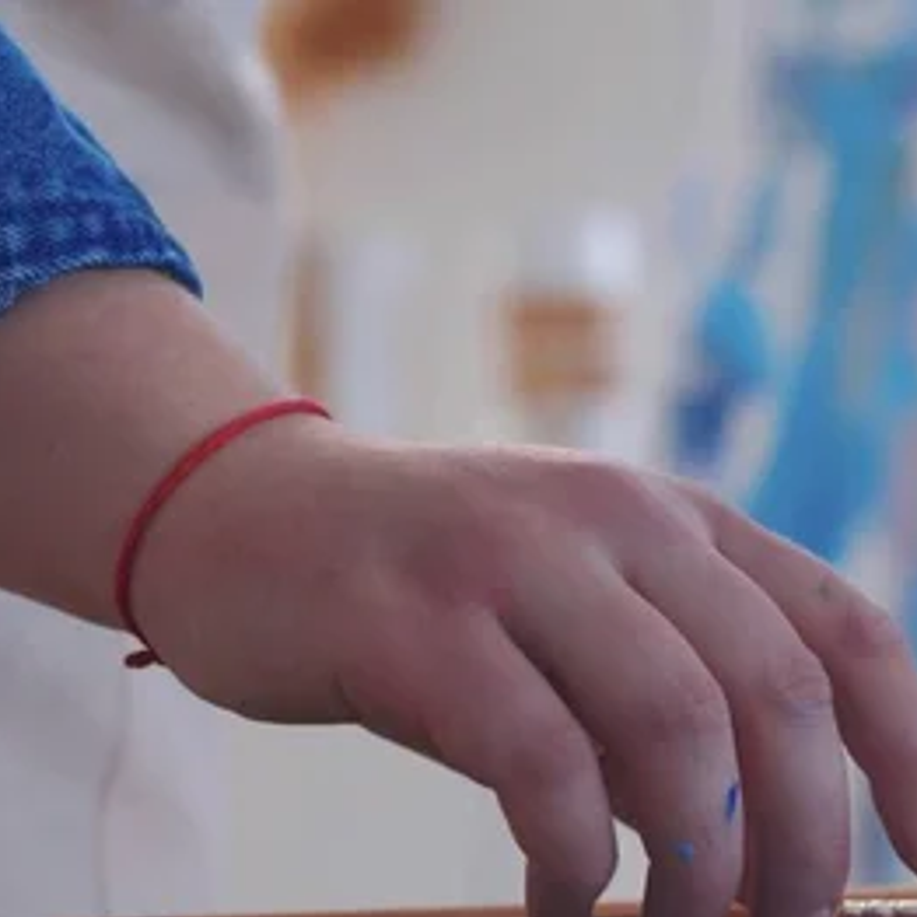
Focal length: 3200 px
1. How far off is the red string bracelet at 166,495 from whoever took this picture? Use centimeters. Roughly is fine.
55 centimeters.
